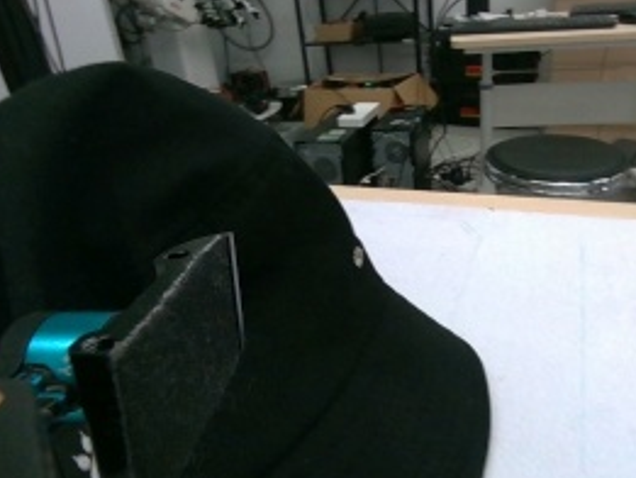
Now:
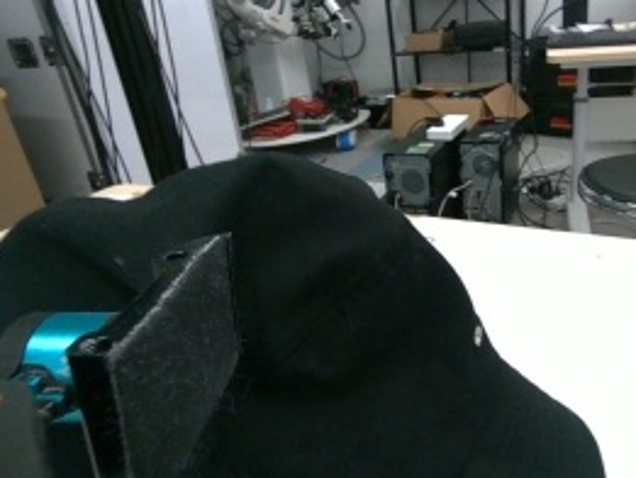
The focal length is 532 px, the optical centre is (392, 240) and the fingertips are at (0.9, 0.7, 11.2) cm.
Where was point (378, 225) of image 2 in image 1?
[245, 136]
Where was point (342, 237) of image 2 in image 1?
[208, 149]
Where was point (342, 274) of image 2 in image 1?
[208, 186]
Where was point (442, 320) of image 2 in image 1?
[319, 238]
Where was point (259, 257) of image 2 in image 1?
[117, 167]
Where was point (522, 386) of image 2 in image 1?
[407, 309]
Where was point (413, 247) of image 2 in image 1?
[283, 159]
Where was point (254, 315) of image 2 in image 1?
[114, 226]
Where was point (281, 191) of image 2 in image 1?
[139, 98]
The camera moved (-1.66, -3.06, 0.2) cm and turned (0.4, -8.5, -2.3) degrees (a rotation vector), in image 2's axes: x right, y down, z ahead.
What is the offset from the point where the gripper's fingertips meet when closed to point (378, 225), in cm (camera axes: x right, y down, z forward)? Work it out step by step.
In image 1: (245, 136)
Lens distortion: small
With the camera's turn undone = (245, 136) rotated by (-0.4, 8.5, 2.3) degrees = (331, 139)
Shift in y = 139 − 225 = -86 px
Pixels from centre = 139 − 240 = -101 px
Depth = (focal length × move down − pixels from centre × move ahead) / shift = (532 × (-3.06) − (-101) × 0.2) / (-86) = (-1627.92 − (-20.2)) / (-86) = -1607.72 / (-86) = 18.7 cm
Right of the camera = (x − centre x) × depth / focal length = (378 − 392) × 18.7 / 532 = -0.5 cm
Down from the camera = (y − centre y) × depth / focal length = (225 − 240) × 18.7 / 532 = -0.5 cm
From the fingertips = (right, down, depth) − fingertips = (-0.5, -0.5, 18.7) − (0.9, 0.7, 11.2) = (-1.4, -1.2, 7.5) cm
Between the fingers? no
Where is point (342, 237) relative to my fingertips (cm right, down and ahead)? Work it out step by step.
In image 1: (208, 149)
Lens distortion: small
With the camera's turn undone = (208, 149) rotated by (-0.4, 8.5, 2.3) degrees = (296, 151)
Shift in y = 151 − 237 = -86 px
Pixels from centre = 151 − 240 = -89 px
Depth = (focal length × move down − pixels from centre × move ahead) / shift = (532 × (-3.06) − (-89) × 0.2) / (-86) = (-1627.92 − (-17.8)) / (-86) = -1610.12 / (-86) = 18.7 cm
Right of the camera = (x − centre x) × depth / focal length = (342 − 392) × 18.7 / 532 = -1.8 cm
Down from the camera = (y − centre y) × depth / focal length = (237 − 240) × 18.7 / 532 = -0.1 cm
From the fingertips = (right, down, depth) − fingertips = (-1.8, -0.1, 18.7) − (0.9, 0.7, 11.2) = (-2.7, -0.8, 7.5) cm
Between the fingers? no
